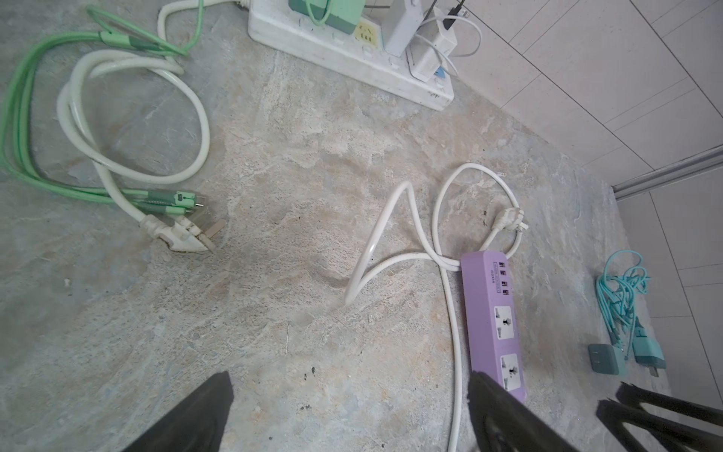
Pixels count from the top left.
Is it accurate to tell a viewer of this photo that the white power strip at x=282, y=29 sits on the right side of the purple power strip at x=495, y=355?
Answer:
no
Tracing a straight line with your finger from the purple power strip at x=495, y=355 toward the white power strip at x=282, y=29, do you move right or left?
Answer:
left
